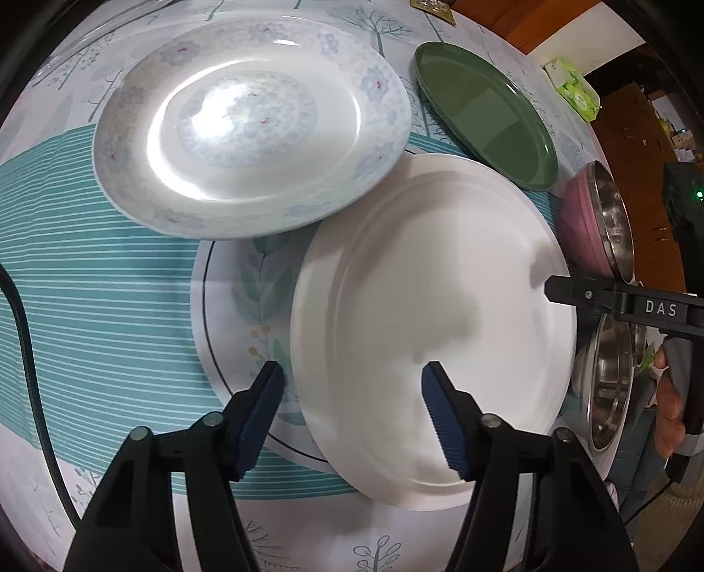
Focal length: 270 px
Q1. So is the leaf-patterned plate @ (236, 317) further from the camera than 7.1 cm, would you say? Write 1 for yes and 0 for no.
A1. 1

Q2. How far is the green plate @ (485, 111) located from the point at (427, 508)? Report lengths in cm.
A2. 32.1

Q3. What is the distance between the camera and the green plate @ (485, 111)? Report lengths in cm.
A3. 18.7

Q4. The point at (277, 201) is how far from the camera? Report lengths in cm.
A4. 12.6

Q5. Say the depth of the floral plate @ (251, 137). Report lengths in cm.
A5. 12.5

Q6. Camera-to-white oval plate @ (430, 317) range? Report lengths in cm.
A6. 15.4

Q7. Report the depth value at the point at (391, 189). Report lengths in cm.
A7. 13.7

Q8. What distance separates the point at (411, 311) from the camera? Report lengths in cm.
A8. 15.0

